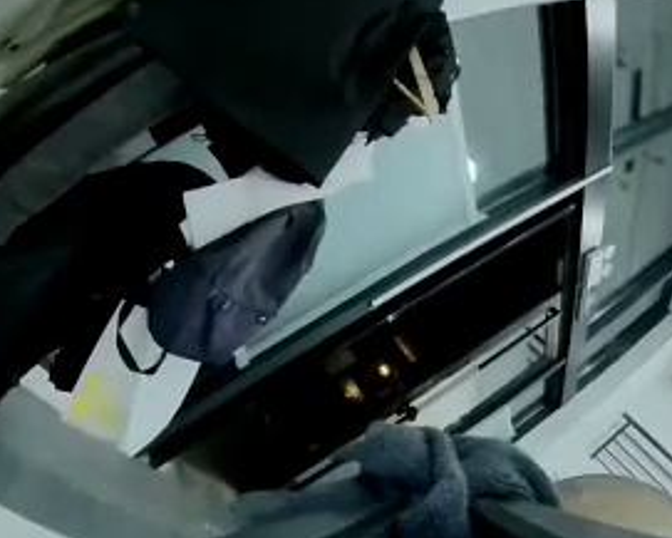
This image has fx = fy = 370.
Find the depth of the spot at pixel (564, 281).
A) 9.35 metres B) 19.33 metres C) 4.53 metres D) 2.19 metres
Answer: D
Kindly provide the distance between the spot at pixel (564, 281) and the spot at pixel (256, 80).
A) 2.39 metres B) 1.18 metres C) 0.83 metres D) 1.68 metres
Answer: A
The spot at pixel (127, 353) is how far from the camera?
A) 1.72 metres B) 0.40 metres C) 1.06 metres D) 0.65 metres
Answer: D
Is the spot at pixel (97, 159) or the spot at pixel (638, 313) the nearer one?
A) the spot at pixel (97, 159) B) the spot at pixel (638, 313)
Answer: A
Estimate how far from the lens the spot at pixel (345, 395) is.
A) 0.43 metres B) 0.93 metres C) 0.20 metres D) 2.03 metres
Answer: D
